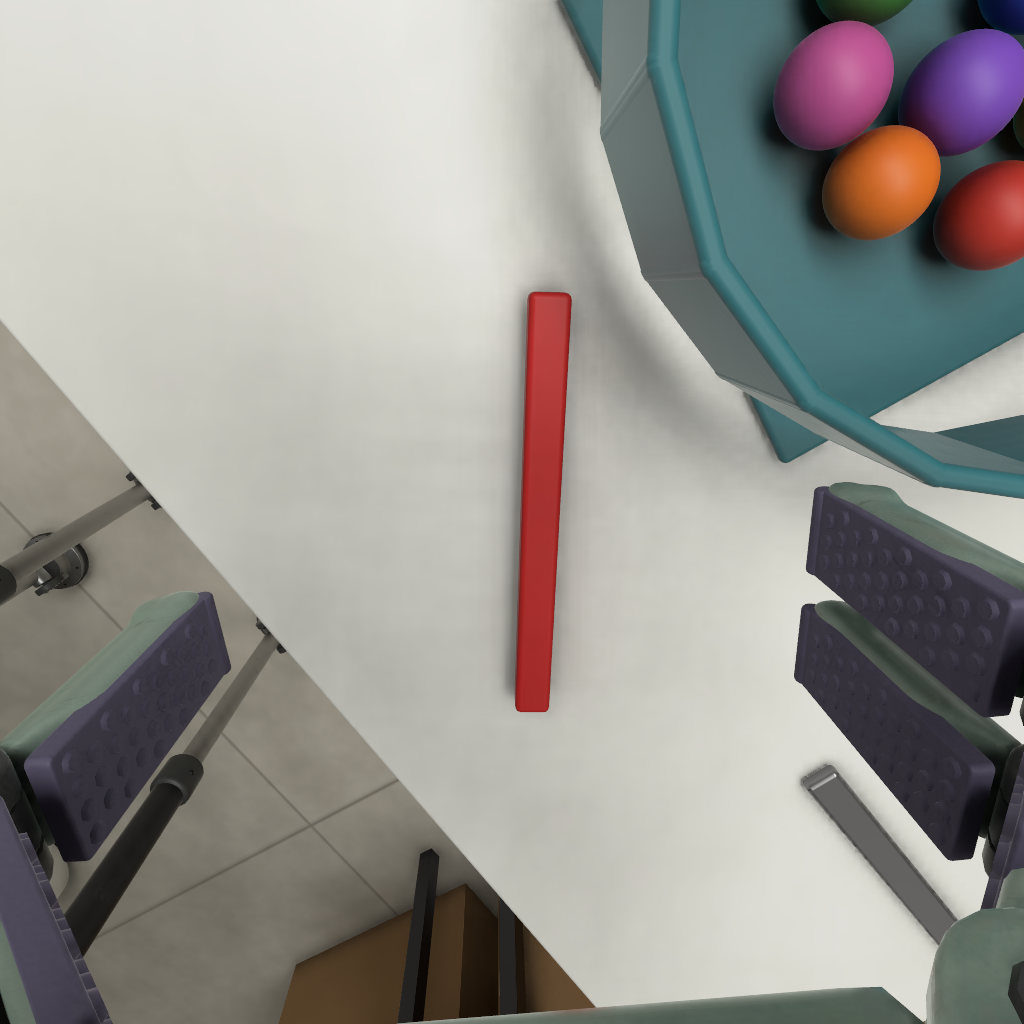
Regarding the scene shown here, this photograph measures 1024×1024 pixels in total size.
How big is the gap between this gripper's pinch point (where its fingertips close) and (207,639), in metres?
0.061

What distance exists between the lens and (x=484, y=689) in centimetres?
22.8

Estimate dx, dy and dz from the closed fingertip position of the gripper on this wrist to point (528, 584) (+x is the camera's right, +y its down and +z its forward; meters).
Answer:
(0.005, 0.004, 0.071)

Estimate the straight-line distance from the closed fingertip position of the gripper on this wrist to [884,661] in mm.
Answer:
68

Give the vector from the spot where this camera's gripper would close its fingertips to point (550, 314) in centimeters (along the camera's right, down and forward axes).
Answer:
(1.0, -7.5, 4.3)

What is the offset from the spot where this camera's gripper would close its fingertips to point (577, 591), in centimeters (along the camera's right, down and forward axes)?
(2.2, 0.8, 8.6)

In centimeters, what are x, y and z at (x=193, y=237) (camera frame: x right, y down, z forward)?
(-9.0, -7.7, 17.4)

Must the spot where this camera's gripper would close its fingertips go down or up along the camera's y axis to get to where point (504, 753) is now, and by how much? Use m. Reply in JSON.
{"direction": "down", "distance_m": 0.073}

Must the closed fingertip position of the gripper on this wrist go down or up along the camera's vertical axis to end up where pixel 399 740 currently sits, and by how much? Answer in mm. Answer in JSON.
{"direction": "down", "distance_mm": 67}

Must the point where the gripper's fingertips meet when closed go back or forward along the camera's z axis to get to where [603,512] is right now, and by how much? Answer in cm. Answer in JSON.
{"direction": "forward", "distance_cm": 7.6}

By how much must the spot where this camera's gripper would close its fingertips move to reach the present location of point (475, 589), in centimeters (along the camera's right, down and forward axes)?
(-1.3, 0.7, 8.5)

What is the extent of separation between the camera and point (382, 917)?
133.4cm

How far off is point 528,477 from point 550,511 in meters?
0.013

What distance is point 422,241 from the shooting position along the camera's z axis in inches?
6.92

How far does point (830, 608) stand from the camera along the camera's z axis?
0.125 meters

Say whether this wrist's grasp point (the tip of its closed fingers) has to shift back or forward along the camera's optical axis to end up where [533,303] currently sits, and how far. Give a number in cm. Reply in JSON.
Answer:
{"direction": "forward", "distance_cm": 4.2}

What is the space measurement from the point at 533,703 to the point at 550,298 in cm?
13.4

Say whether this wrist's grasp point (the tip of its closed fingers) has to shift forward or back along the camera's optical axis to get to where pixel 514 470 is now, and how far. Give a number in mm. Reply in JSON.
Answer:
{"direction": "forward", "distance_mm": 71}

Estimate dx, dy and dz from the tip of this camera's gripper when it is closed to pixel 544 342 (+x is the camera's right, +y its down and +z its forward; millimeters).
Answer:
(9, -68, 45)
